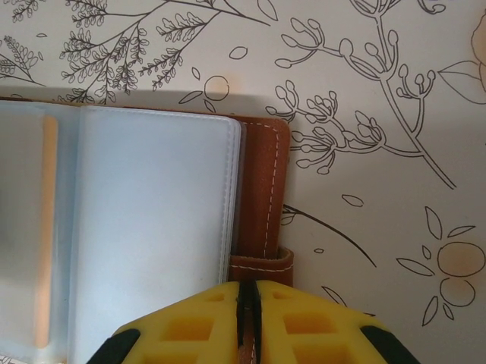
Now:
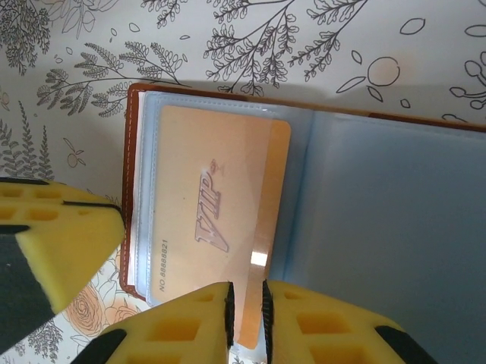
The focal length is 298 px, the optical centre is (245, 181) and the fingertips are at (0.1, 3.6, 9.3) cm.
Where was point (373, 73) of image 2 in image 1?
[208, 88]
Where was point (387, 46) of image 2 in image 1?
[219, 67]
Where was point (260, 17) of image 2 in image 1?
[116, 27]
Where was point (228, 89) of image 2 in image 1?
[82, 92]
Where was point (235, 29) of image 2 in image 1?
[92, 35]
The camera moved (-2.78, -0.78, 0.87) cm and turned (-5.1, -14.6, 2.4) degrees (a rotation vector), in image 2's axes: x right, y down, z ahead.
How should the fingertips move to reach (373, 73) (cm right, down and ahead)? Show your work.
Same point in image 1: (208, 88)
Lens distortion: small
Corrected for the turn = (208, 88) rotated by (5.1, 14.6, -2.4) degrees = (280, 58)
Parallax in x = 280 - 373 = -93 px
Pixels from centre = 280 - 245 = 35 px
Depth = (focal length * move right - pixels from centre * move ahead) / parallax = (298 * (-2.78) - 35 * 0.87) / (-93) = (-828.44 - 30.45) / (-93) = -858.89 / (-93) = 9.2 cm
Right of the camera = (x - centre x) * depth / focal length = (373 - 245) * 9.2 / 298 = 4.0 cm
Down from the camera = (y - centre y) * depth / focal length = (73 - 181) * 9.2 / 298 = -3.3 cm
From the fingertips = (right, down, depth) - fingertips = (4.0, -3.3, 9.2) - (0.1, 3.6, 9.3) = (3.9, -6.9, -0.1) cm
If I closed now, would that point be between the fingertips? no
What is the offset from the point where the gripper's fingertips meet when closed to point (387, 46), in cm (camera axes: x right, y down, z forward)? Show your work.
Same point in image 1: (219, 67)
Lens distortion: small
Corrected for the turn = (219, 67) rotated by (5.1, 14.6, -2.4) degrees = (290, 34)
Parallax in x = 290 - 387 = -97 px
Pixels from centre = 290 - 245 = 45 px
Depth = (focal length * move right - pixels from centre * move ahead) / parallax = (298 * (-2.78) - 45 * 0.87) / (-97) = (-828.44 - 39.15) / (-97) = -867.59 / (-97) = 8.9 cm
Right of the camera = (x - centre x) * depth / focal length = (387 - 245) * 8.9 / 298 = 4.2 cm
Down from the camera = (y - centre y) * depth / focal length = (46 - 181) * 8.9 / 298 = -4.0 cm
From the fingertips = (right, down, depth) - fingertips = (4.2, -4.0, 8.9) - (0.1, 3.6, 9.3) = (4.1, -7.6, -0.4) cm
If I closed now, would that point be between the fingertips? no
